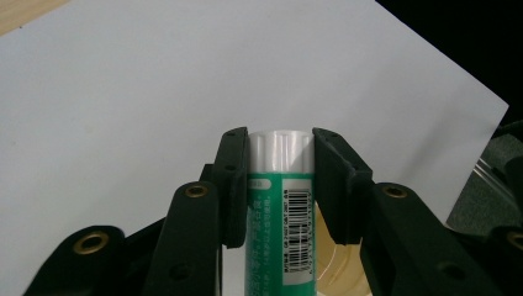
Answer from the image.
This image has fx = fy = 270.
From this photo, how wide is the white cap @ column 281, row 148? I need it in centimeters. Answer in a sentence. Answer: The white cap @ column 281, row 148 is roughly 1.3 centimeters across.
